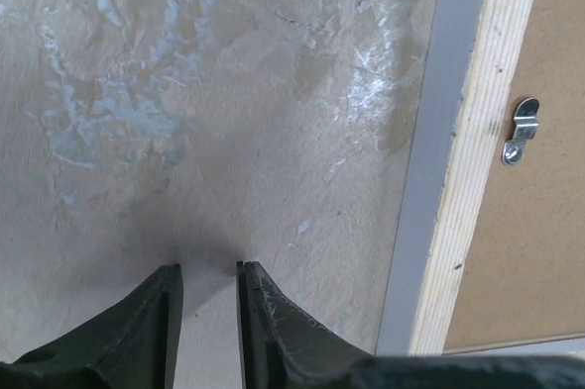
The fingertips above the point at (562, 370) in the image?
Yes.
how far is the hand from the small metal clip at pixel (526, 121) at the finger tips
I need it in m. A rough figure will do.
About 0.12 m.
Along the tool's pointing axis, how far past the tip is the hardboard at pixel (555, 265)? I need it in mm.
About 18 mm.
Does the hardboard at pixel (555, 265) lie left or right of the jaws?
Right.
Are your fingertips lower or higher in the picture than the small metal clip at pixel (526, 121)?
Lower.
